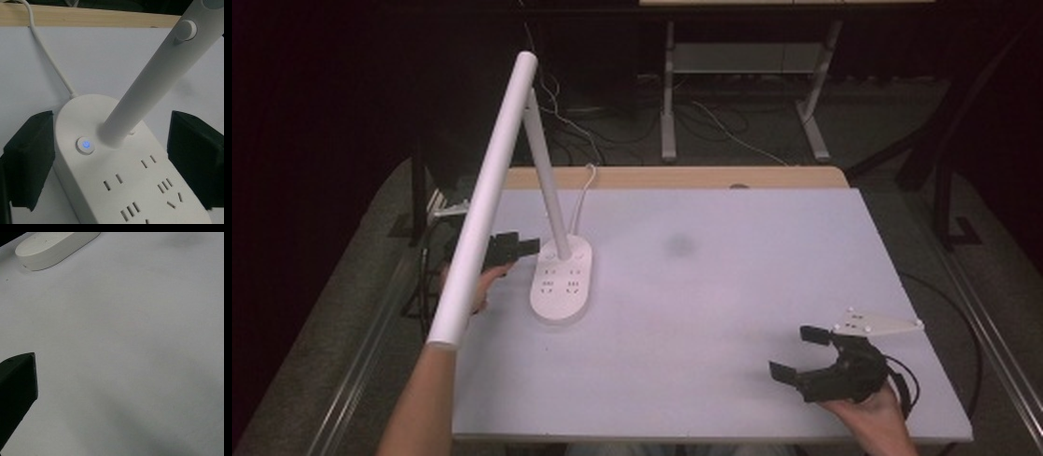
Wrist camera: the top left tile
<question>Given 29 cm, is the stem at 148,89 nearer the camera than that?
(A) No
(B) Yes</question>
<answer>(B) Yes</answer>
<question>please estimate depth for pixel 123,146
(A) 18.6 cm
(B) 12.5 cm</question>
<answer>(A) 18.6 cm</answer>
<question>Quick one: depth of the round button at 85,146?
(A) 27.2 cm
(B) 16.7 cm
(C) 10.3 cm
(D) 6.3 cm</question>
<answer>(B) 16.7 cm</answer>
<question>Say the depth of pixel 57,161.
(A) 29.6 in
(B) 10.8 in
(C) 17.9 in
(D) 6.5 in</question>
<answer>(D) 6.5 in</answer>
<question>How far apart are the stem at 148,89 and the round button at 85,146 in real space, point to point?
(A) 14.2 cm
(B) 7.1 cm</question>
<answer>(B) 7.1 cm</answer>
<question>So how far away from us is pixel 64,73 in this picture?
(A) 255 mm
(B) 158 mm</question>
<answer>(A) 255 mm</answer>
